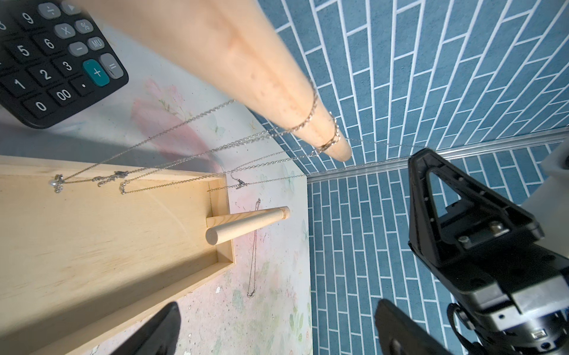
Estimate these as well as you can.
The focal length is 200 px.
[INFO] TCP lateral offset to the black calculator seen at (62,69): Left by 203 millimeters.
[INFO] the black calculator seen at (62,69) observed depth: 188 millimeters.
